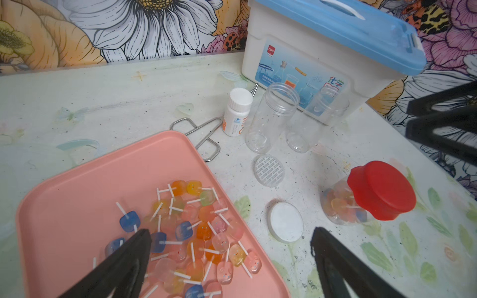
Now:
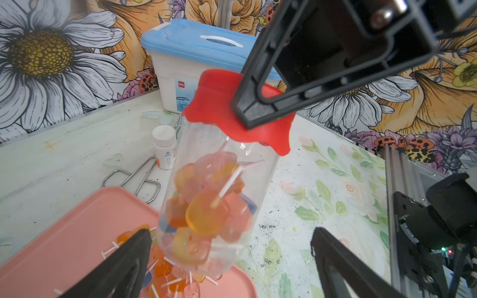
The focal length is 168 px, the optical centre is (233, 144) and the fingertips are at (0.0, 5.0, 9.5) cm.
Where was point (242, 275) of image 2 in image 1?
[279, 283]
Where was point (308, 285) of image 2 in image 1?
out of view
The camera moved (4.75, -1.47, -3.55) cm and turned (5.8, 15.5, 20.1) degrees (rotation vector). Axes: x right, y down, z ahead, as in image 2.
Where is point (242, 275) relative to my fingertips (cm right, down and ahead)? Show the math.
Match in image 1: (279, 283)
Lens distortion: small
Without the rotation = (279, 283) rotated by (-5.8, -15.5, -20.1) degrees = (283, 284)
Disparity in x = 283 - 242 = 41 px
Pixels from centre = 283 - 233 = 50 px
Depth = (focal length × move right - pixels from centre × move ahead) / disparity = (168 × 4.75 - 50 × (-3.55)) / 41 = (798 - (-177.5)) / 41 = 975.5 / 41 = 23.8 cm
Right of the camera ≈ 1.2 cm
Down from the camera ≈ 17.5 cm
From the fingertips = (right, down, depth) - fingertips = (1.2, 17.5, 23.8) - (0.0, 5.0, 9.5) = (1.2, 12.5, 14.3) cm
Between the fingers? no
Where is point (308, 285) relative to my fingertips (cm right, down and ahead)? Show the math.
Match in image 1: out of view, so can't triangulate
Depth by eye ≈ 26.0 cm
Right of the camera ≈ 11.8 cm
Down from the camera ≈ 20.7 cm
From the fingertips = (right, down, depth) - fingertips = (11.8, 20.7, 26.0) - (0.0, 5.0, 9.5) = (11.8, 15.7, 16.5) cm
Between the fingers? no
